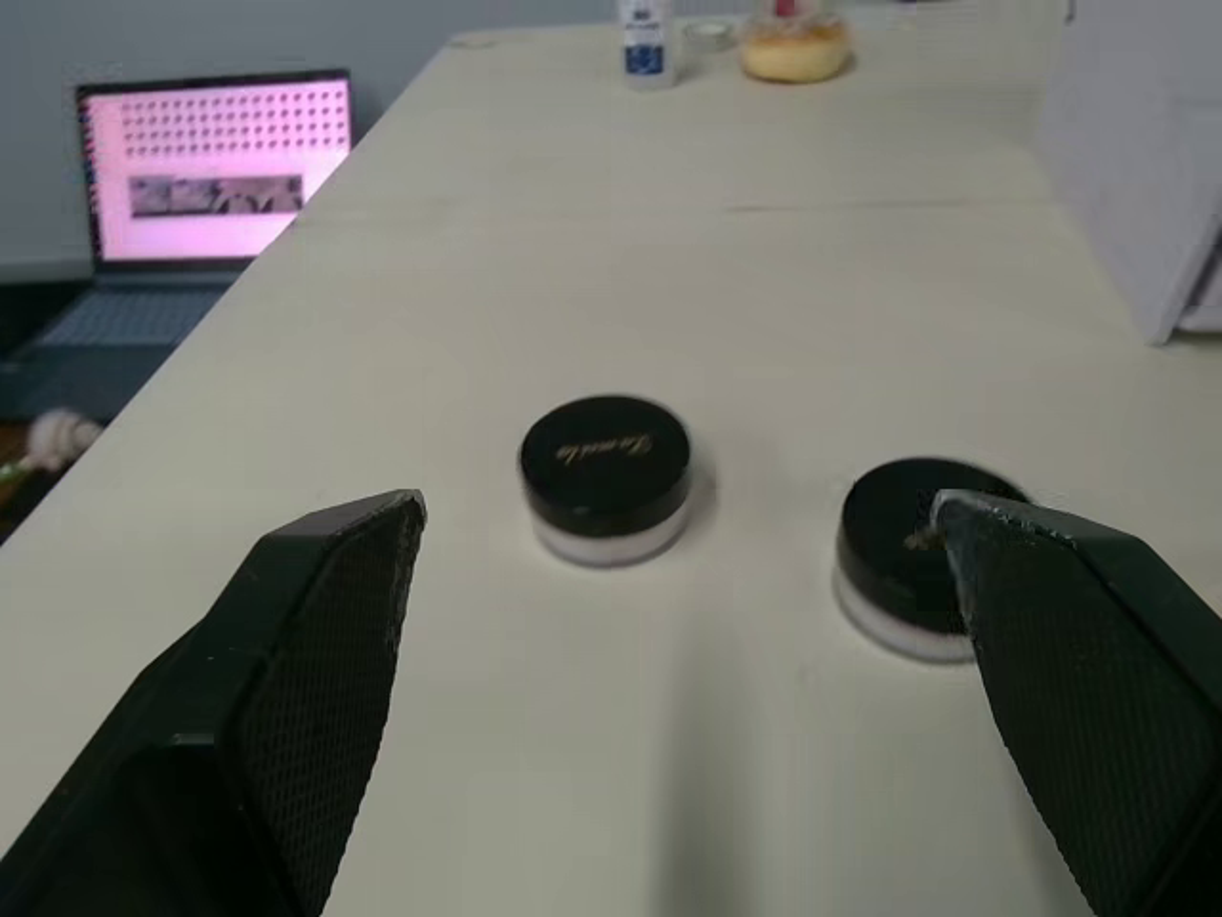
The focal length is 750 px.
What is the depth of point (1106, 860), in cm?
6.7
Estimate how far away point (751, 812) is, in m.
0.17
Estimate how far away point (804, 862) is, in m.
0.16
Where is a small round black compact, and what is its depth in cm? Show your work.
Location: (604, 463)
Opposite edges: (524, 481), (690, 481)
Size in the image = 690 - 524 = 166 px
Physical size: about 4.8 cm
Distance from the camera = focal length * physical size / size in the image = 750 * 4.8 / 166 = 21.7 cm
